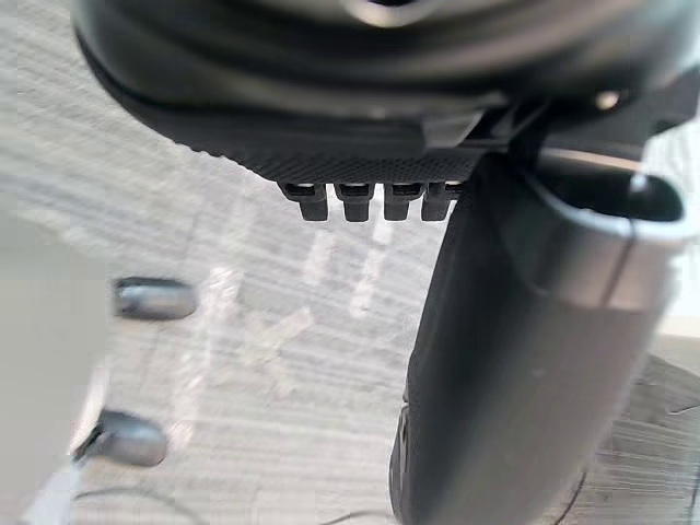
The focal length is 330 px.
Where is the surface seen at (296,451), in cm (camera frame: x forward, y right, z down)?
(67.1, -14.6, 36.2)

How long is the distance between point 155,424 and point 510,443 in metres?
0.664

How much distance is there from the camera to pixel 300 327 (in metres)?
0.670

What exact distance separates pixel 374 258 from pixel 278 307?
248mm

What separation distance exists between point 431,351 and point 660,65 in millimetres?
52

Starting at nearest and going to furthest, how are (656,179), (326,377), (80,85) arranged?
(656,179) < (80,85) < (326,377)

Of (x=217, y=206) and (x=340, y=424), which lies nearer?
(x=217, y=206)

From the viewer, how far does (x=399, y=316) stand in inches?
31.32

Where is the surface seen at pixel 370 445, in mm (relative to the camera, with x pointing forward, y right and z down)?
(758, 7, 396)

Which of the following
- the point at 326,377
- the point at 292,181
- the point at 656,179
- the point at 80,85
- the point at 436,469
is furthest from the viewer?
the point at 326,377

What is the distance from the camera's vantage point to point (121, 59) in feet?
0.144

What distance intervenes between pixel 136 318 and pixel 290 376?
0.291 m

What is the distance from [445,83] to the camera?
0.042m

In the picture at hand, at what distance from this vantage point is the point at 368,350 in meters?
0.751

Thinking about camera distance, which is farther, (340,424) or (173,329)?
(340,424)

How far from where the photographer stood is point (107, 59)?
44mm

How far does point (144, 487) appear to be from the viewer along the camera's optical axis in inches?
21.25

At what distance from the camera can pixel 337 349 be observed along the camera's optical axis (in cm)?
71.2

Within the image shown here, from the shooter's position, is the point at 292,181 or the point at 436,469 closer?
the point at 436,469

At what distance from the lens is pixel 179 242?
562 millimetres

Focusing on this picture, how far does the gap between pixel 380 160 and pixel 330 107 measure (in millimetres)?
16

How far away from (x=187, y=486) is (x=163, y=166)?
560mm

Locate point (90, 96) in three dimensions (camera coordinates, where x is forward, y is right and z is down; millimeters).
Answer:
(503, -435, -280)
